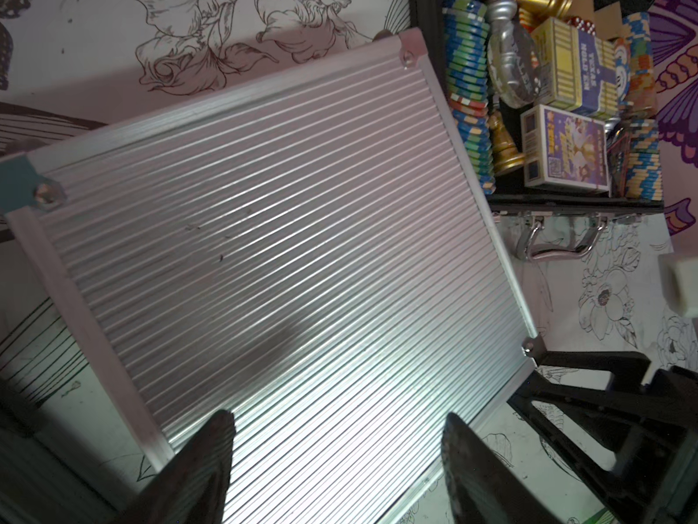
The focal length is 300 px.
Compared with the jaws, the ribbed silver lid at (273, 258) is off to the left.
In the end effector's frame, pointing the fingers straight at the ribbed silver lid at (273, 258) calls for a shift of 3.0 cm left and 2.8 cm up.
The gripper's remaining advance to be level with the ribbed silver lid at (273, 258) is 5.8 cm.
